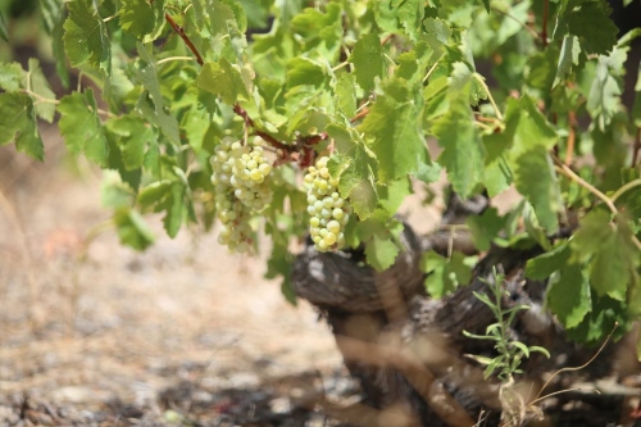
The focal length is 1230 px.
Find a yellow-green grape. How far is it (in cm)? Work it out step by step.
Pixel: (236, 194)
Edges: (235, 142), (239, 251)
Size in pixels = √((239 − 235)² + (251 − 142)²) = 109 px
Physical size ≈ 14.7 cm
Depth = focal length × physical size / size in pixels = 1230 × 14.7 / 109 = 165.9 cm
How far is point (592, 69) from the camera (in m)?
1.787
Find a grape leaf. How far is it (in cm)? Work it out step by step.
Pixel: (533, 160)
Edges: (522, 98), (549, 231)
Size in pixels = √((549 − 522)² + (231 − 98)²) = 136 px
Physical size ≈ 15.1 cm
Depth = focal length × physical size / size in pixels = 1230 × 15.1 / 136 = 136.6 cm
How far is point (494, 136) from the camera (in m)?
1.457
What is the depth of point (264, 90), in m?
1.657
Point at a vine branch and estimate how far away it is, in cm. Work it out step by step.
Pixel: (183, 37)
Edges: (166, 13), (203, 63)
Size in pixels = √((203 − 166)² + (63 − 13)²) = 62 px
Physical size ≈ 7.8 cm
Depth = focal length × physical size / size in pixels = 1230 × 7.8 / 62 = 154.7 cm
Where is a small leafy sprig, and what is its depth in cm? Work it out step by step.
Pixel: (501, 334)
Edges: (492, 271), (510, 382)
Size in pixels = √((510 − 492)² + (382 − 271)²) = 112 px
Physical size ≈ 14.9 cm
Depth = focal length × physical size / size in pixels = 1230 × 14.9 / 112 = 163.6 cm
